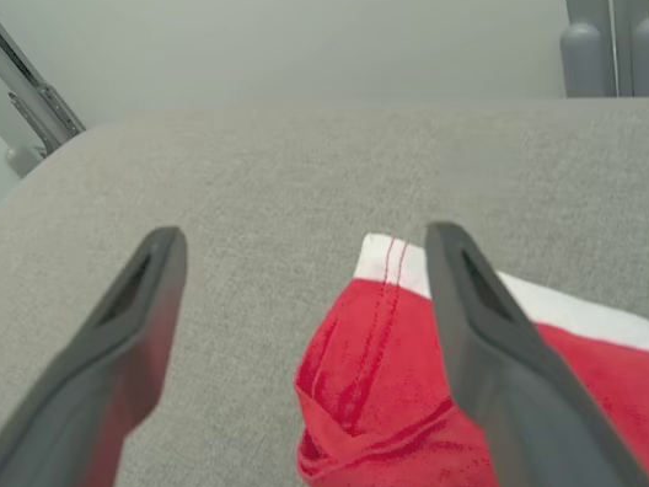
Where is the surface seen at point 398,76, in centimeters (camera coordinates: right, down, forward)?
(9.5, -21.2, 76.8)

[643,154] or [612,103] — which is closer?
[643,154]

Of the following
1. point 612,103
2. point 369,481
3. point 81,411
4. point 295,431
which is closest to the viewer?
point 81,411

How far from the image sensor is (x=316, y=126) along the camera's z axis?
1.441 ft

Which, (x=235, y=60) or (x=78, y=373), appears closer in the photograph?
(x=78, y=373)

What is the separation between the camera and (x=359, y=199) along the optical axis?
0.352m

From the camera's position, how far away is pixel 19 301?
16.47 inches

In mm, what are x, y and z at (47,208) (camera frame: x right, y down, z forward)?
(-238, -30, 507)

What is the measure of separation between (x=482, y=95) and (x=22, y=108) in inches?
35.14

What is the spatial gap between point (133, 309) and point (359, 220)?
0.258 m

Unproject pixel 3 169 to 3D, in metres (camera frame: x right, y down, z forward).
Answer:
(-0.531, -0.122, 0.963)

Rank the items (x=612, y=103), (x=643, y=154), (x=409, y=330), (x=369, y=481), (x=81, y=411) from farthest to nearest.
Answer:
(x=612, y=103) → (x=643, y=154) → (x=409, y=330) → (x=369, y=481) → (x=81, y=411)

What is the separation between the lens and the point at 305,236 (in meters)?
0.346

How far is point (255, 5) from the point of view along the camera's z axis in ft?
2.554

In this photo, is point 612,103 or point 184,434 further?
point 612,103

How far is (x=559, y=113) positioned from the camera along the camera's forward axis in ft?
1.176

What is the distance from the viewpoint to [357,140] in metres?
0.404

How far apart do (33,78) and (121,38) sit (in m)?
0.308

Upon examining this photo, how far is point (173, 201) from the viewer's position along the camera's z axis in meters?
0.426

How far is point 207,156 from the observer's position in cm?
45.9

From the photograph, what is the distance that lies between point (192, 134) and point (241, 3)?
370 mm

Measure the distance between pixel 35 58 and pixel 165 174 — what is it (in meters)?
0.867

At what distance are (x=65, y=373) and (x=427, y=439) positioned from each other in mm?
118
